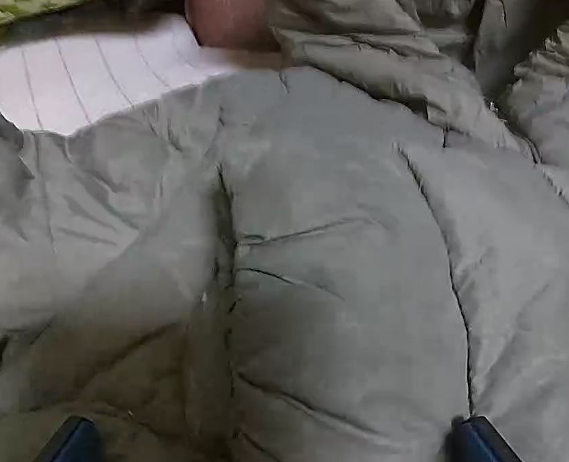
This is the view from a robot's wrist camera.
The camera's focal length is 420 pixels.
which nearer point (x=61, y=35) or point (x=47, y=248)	point (x=47, y=248)
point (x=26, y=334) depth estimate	11.5 cm
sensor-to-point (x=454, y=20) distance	28.1 cm
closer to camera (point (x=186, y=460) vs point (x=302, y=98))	point (x=186, y=460)
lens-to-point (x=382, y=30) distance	24.4 cm
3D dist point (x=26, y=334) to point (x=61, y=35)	36.9 cm
